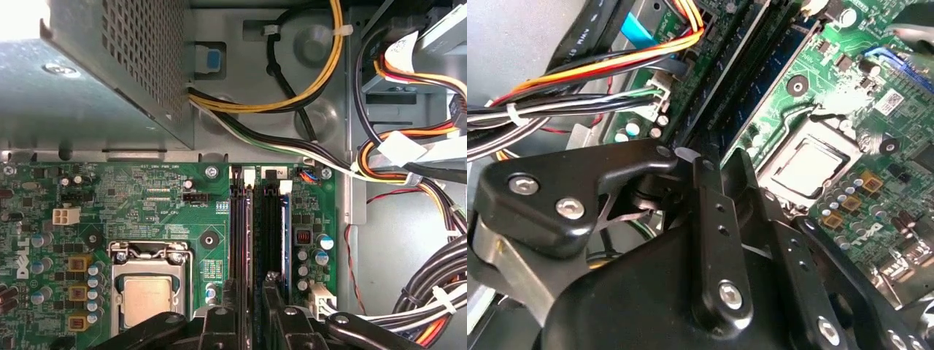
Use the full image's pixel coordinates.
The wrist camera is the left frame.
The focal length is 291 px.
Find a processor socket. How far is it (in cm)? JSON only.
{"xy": [150, 292], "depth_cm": 17.8}
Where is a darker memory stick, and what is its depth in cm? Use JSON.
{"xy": [275, 234], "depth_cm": 17.0}
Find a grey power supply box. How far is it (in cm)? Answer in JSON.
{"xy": [87, 72], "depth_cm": 5.9}
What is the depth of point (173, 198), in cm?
18.6
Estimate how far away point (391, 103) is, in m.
0.189
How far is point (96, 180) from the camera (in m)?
0.187
